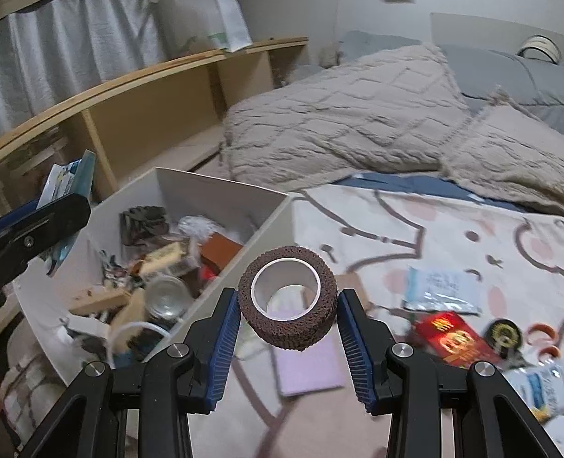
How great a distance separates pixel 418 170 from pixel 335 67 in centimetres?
38.3

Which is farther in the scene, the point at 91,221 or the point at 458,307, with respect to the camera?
the point at 91,221

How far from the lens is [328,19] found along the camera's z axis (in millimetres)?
997

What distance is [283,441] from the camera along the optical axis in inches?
8.34

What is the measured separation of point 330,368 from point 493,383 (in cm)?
23.1

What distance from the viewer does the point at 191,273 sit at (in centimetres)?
33.1

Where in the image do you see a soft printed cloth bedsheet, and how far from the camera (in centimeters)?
(450,238), 38.3 centimeters

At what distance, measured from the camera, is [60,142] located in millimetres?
469

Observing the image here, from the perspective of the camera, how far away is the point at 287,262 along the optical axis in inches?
5.00

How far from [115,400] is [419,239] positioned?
0.43 meters

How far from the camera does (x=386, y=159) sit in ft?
1.92

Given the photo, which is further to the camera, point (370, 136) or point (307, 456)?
point (370, 136)

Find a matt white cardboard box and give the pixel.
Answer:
(250, 265)

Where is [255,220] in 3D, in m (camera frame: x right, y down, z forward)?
(-0.036, -0.011, 0.391)

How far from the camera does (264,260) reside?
0.416 feet

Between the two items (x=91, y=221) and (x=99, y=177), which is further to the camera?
(x=99, y=177)

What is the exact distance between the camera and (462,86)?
2.040 feet

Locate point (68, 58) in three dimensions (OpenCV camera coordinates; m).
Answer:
(-0.648, -0.507, 0.567)

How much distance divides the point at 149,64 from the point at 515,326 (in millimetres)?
1149
